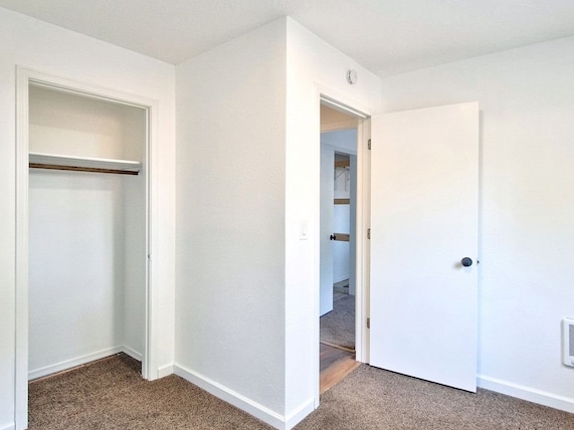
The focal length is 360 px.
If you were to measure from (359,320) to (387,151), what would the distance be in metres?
1.47

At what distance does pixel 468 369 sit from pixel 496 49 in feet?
7.52

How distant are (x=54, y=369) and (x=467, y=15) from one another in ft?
12.6

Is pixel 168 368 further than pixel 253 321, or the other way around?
pixel 168 368

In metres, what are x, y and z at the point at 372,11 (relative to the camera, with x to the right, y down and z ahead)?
(0.49, -1.17, 2.03)

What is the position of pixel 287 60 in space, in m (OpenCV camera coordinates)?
(0.00, -0.91, 2.09)

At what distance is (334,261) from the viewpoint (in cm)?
617

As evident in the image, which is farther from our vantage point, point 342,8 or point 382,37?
point 382,37

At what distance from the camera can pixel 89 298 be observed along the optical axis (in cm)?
306

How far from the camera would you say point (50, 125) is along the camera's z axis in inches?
109

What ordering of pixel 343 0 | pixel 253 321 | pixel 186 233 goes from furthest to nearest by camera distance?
pixel 186 233
pixel 253 321
pixel 343 0

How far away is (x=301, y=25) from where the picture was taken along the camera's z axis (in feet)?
7.16

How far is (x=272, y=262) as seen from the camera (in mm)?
2173

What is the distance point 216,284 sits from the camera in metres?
2.52

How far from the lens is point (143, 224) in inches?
115

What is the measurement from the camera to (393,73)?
301 cm

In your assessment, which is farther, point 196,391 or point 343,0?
point 196,391

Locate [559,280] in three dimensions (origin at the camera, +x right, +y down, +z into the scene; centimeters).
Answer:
(181, 44, 239)

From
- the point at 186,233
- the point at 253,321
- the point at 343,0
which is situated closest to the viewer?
the point at 343,0

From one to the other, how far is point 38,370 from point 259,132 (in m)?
2.51

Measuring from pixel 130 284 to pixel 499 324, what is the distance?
2.99 m

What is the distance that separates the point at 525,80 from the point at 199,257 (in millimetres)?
2637

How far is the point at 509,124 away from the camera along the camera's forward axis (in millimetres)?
2547
